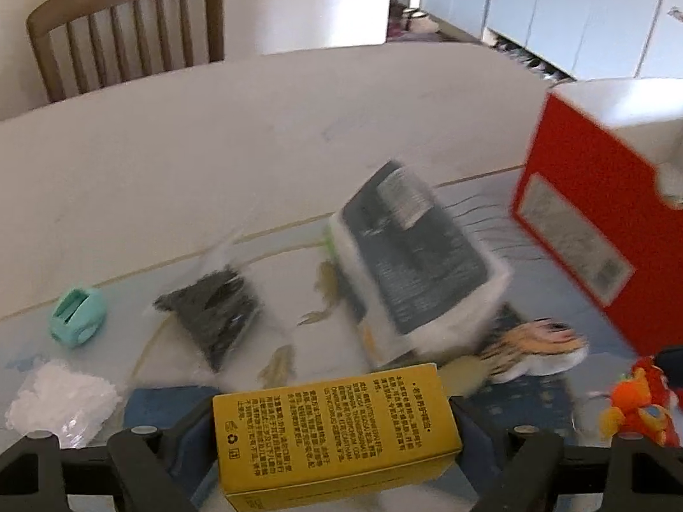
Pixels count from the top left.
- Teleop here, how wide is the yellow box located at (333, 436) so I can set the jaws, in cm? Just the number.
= 3.5
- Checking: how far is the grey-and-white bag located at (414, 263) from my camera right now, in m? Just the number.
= 0.251
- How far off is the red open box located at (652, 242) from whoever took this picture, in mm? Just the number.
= 234
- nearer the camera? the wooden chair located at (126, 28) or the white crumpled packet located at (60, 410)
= white crumpled packet
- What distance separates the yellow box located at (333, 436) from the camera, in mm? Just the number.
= 129
